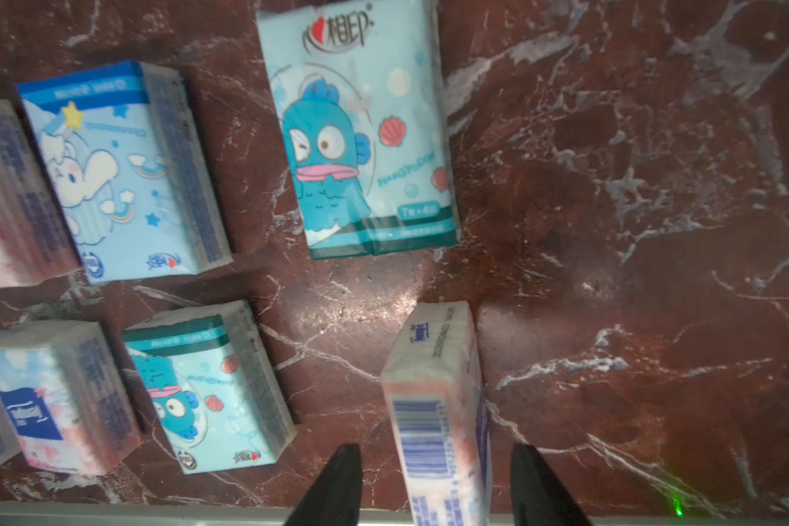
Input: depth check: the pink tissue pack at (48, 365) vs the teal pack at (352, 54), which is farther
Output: The pink tissue pack.
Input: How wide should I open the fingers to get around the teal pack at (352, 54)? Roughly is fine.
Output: Roughly 2 inches.
